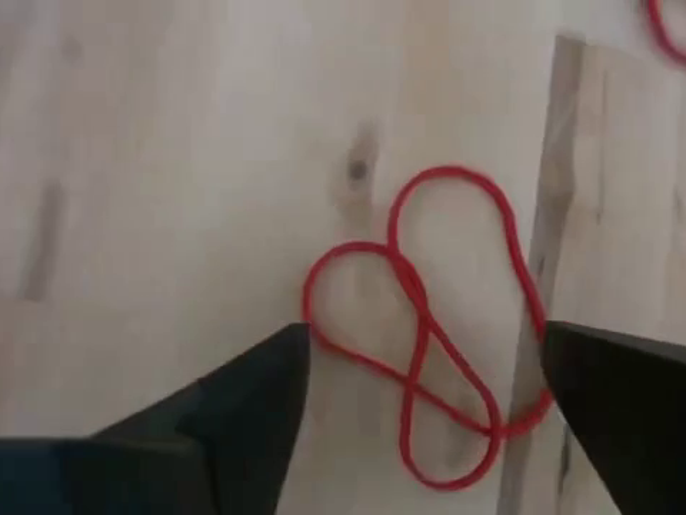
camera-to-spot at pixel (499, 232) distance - 124 mm.
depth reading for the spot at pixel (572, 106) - 130 mm.
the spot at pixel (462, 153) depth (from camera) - 125 mm.
